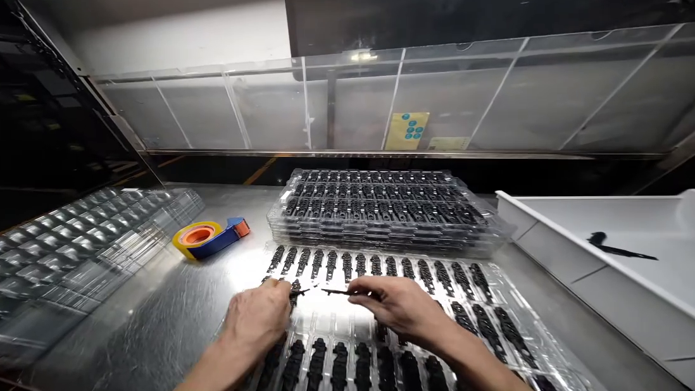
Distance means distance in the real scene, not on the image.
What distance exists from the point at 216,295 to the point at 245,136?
1.890 ft

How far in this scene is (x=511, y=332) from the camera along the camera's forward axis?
0.350 meters

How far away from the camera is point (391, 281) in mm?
265

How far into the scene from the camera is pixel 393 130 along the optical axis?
0.596m

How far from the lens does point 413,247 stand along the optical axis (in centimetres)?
47.8

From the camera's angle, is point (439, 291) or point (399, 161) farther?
point (399, 161)

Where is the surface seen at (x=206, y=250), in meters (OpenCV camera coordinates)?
(-0.321, 0.167, 0.396)

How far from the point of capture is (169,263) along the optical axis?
17.16 inches

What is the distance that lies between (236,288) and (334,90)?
25.57 inches

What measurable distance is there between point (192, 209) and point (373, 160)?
81.3 cm

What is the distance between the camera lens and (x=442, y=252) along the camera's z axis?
0.489 meters

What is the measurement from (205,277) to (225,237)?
0.113m

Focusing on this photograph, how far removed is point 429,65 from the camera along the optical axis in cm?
47.8

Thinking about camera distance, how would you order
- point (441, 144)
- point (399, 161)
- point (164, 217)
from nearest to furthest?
1. point (164, 217)
2. point (441, 144)
3. point (399, 161)

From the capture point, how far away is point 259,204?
1.988ft

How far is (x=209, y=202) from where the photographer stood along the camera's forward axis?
616 mm

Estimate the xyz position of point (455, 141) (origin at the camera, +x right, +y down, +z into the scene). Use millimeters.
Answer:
(290, -200, 636)

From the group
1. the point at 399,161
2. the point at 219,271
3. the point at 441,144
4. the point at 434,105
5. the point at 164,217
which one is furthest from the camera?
the point at 399,161

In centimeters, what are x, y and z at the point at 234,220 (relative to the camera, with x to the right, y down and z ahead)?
(-28.9, 8.5, 45.8)

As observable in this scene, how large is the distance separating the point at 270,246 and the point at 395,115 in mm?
546

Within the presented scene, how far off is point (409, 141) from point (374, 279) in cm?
51.2

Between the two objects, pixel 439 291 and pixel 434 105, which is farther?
pixel 434 105

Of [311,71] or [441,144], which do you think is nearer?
[311,71]
